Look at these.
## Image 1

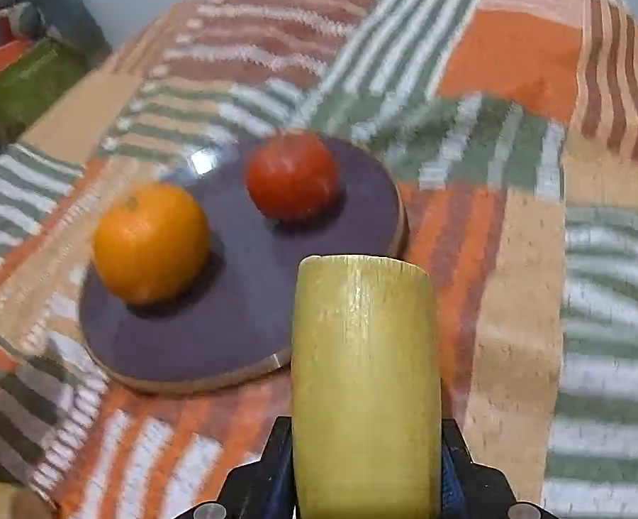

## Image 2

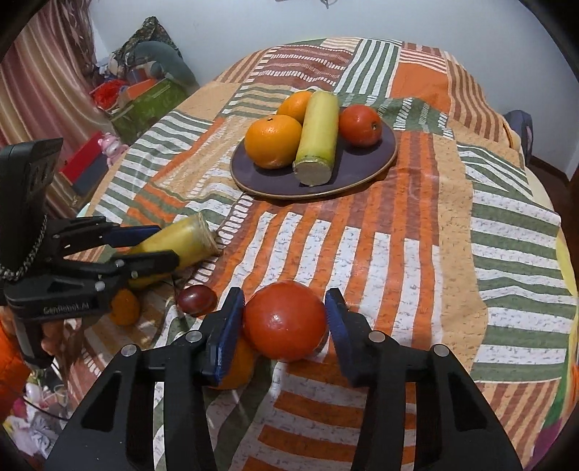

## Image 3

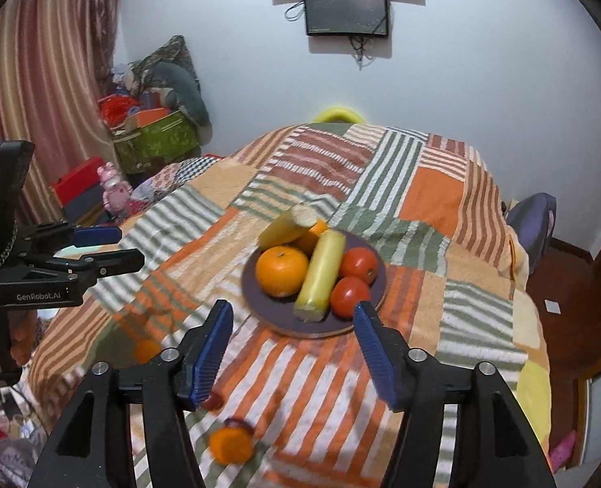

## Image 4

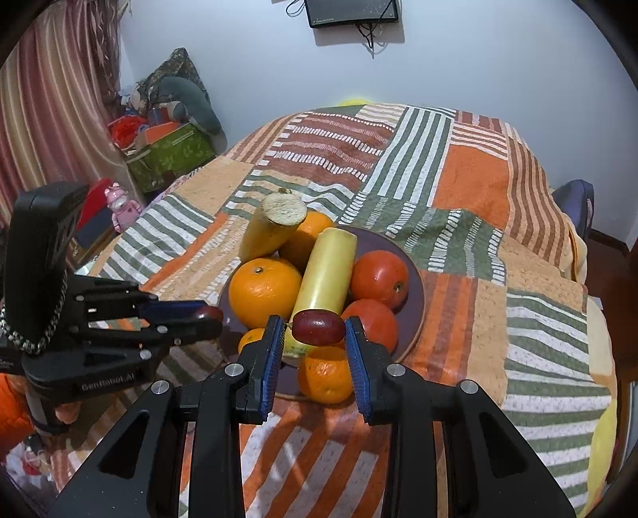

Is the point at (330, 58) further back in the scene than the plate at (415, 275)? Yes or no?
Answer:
Yes
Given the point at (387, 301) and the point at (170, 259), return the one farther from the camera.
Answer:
The point at (170, 259)
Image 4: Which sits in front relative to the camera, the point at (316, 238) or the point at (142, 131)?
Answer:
The point at (316, 238)
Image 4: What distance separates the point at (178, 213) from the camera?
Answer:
14.2 inches
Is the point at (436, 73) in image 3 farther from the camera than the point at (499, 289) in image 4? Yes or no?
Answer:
Yes
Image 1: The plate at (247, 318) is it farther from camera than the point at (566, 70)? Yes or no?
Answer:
No
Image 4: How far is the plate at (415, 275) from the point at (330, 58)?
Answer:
46.5 inches
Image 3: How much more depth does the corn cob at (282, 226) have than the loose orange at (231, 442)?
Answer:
5.9 inches
